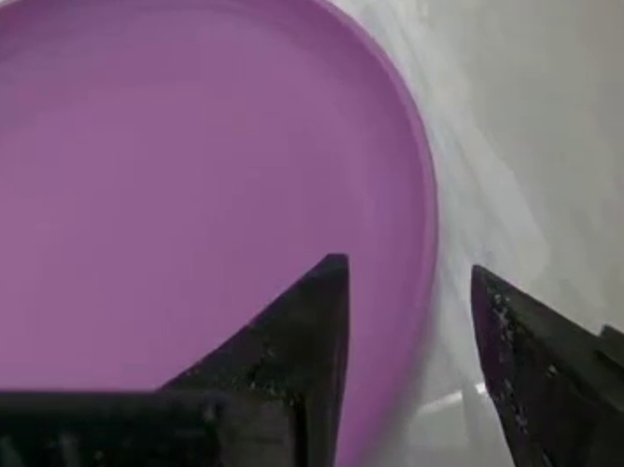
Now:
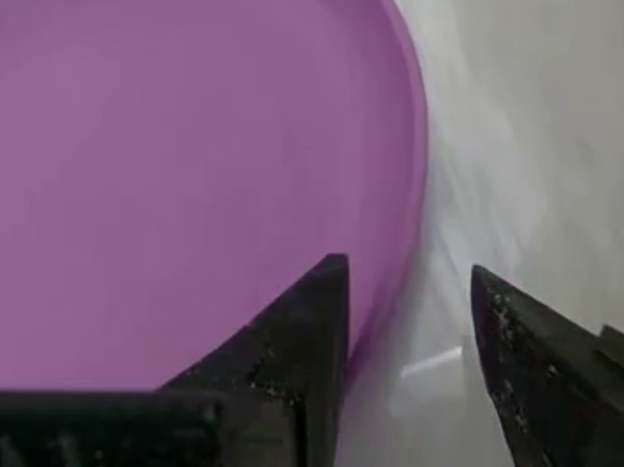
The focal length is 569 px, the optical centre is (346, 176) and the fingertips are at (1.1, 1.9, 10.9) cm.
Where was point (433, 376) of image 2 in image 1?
[442, 420]
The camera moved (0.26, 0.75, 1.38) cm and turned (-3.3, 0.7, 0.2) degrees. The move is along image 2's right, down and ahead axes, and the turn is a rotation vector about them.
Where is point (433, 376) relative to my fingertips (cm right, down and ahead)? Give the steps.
Match in image 1: (442, 420)
Lens distortion: small, but the point shifts too little to triangulate reliably
Depth ≈ 11.5 cm
Right of the camera = (x - centre x) * depth / focal length = (433 - 346) * 11.5 / 569 = 1.8 cm
Down from the camera = (y - centre y) * depth / focal length = (376 - 176) * 11.5 / 569 = 4.0 cm
From the fingertips = (right, down, depth) - fingertips = (1.8, 4.0, 11.5) - (1.1, 1.9, 10.9) = (0.7, 2.1, 0.6) cm
Between the fingers? no
